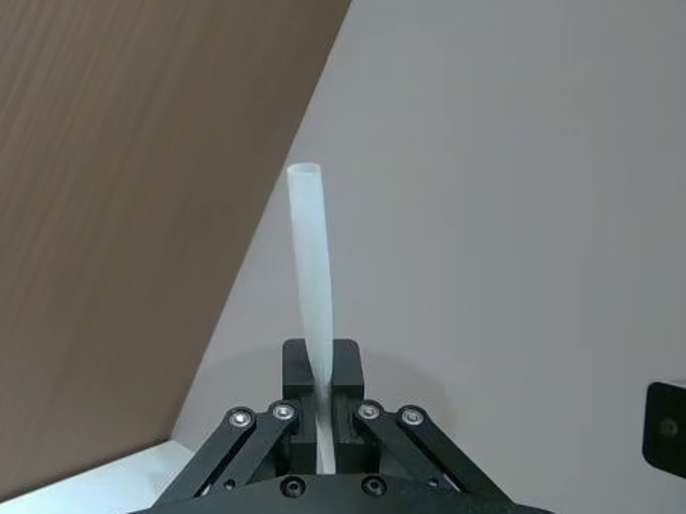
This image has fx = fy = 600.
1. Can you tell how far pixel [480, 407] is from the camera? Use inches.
28.1
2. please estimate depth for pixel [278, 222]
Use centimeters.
80.7
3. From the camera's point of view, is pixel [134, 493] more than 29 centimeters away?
yes
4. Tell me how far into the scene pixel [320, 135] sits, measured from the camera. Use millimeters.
792
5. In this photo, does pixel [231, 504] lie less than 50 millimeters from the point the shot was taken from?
no
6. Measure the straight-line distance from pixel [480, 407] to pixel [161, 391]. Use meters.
0.394
